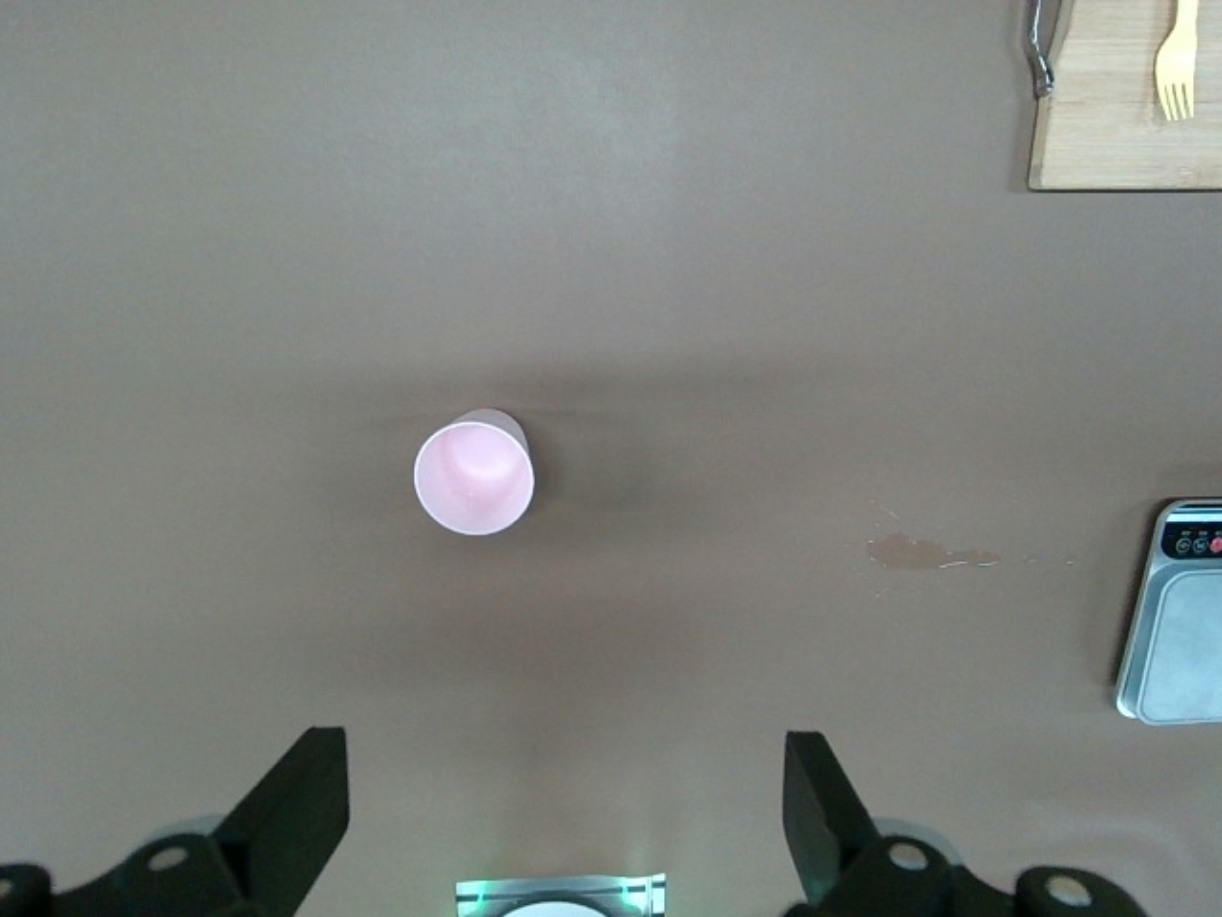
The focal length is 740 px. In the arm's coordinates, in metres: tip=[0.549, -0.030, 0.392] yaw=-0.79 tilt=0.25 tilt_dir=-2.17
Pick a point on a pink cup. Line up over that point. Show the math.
Pink cup: pixel (472, 467)
Spot straight below the gripper: (574, 372)
Offset right in the picture ~ -0.077 m
Offset up in the picture ~ -0.065 m
Picture right, in the arm's axes = (cos(yaw), sin(yaw)) = (cos(-0.79), sin(-0.79)) = (0.704, -0.710)
Picture up, in the arm's axes = (-sin(yaw), cos(yaw)) = (0.710, 0.704)
Move = offset right * picture right + offset up * picture up = -0.077 * (0.704, -0.710) + (-0.065) * (0.710, 0.704) = (-0.100, 0.009) m
Target = tip + move = (0.549, -0.030) + (-0.100, 0.009) = (0.449, -0.021) m
Distance to move = sqrt((-0.100)**2 + 0.009**2) = 0.100 m
Lined up before moving (within 0.02 m)? 0.100 >= 0.02, so no
